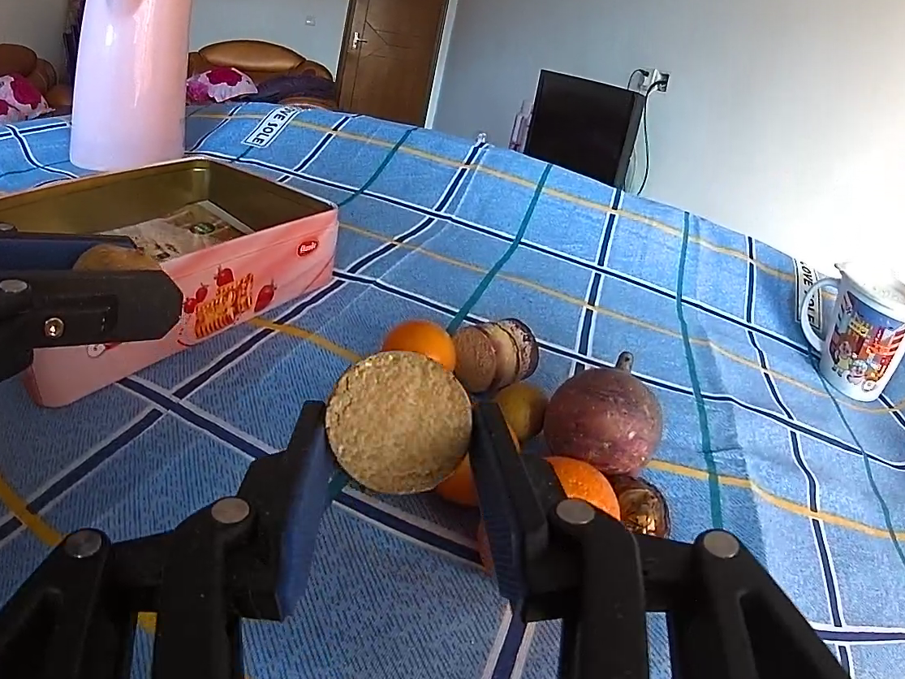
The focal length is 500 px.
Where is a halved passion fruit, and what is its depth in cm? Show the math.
Location: (398, 422)
Endpoints: (325, 423), (471, 423)
Size in the image = 471 - 325 = 146 px
Real size ≈ 3.3 cm
Distance from the camera = focal length × real size / size in the image = 500 × 3.3 / 146 = 11.3 cm
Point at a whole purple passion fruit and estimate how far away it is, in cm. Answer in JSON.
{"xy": [605, 418], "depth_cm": 17.2}
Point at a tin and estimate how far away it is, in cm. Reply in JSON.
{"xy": [262, 288], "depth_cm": 26.1}
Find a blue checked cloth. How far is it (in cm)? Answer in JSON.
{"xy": [635, 248], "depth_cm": 43.0}
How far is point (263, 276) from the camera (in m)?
0.259
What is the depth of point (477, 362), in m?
0.228
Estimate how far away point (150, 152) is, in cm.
47.1
